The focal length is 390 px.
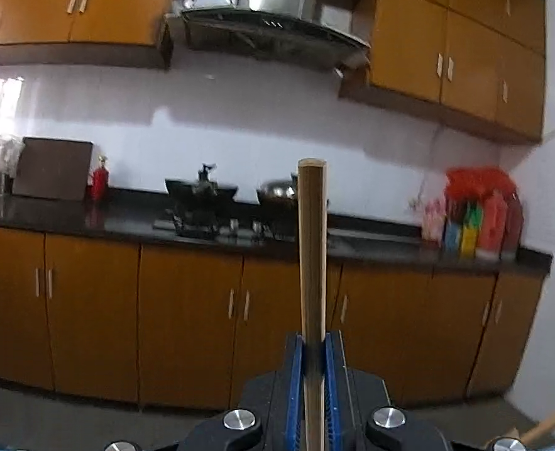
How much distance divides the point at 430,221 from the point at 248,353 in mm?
1235

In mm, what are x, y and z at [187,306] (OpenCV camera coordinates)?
(-331, 289, 1372)

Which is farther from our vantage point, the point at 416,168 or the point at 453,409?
the point at 416,168

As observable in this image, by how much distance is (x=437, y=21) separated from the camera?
5.212 ft

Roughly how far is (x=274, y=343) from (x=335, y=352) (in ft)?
4.635

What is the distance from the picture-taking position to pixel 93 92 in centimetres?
171.4

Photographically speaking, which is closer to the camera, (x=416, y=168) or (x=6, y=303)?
(x=6, y=303)

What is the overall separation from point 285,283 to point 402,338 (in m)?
0.588

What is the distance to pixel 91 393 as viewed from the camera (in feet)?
4.427

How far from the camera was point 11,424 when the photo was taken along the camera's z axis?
1086 mm

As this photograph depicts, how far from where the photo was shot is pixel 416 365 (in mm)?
1593

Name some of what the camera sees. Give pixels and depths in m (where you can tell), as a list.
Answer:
- stove [202,224]: 1.535 m
- wooden chopstick [313,265]

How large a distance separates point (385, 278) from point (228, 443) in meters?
1.511

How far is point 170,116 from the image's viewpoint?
1804 mm

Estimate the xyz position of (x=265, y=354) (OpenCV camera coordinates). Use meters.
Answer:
(-0.052, 0.498, 1.453)

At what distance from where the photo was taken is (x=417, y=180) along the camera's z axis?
2.068m

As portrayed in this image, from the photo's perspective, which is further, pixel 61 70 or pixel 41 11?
pixel 61 70

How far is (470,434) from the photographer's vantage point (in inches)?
57.09
